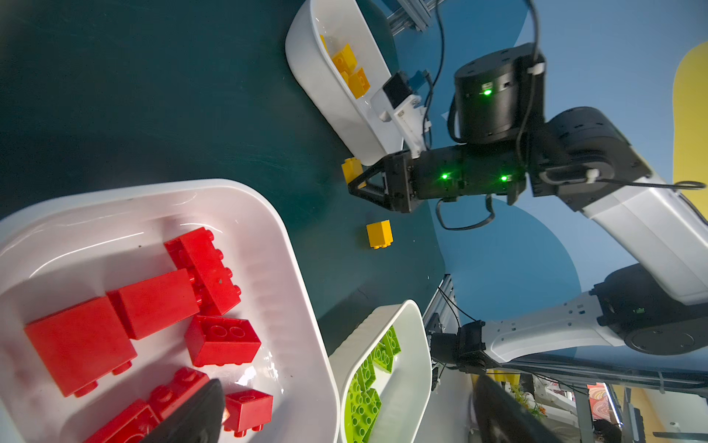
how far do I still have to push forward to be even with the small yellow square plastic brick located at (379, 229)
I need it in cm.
about 33.1 cm
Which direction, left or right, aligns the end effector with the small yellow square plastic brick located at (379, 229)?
right
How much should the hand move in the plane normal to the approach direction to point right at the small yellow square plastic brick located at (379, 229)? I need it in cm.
right 5.6 cm; down 9.2 cm
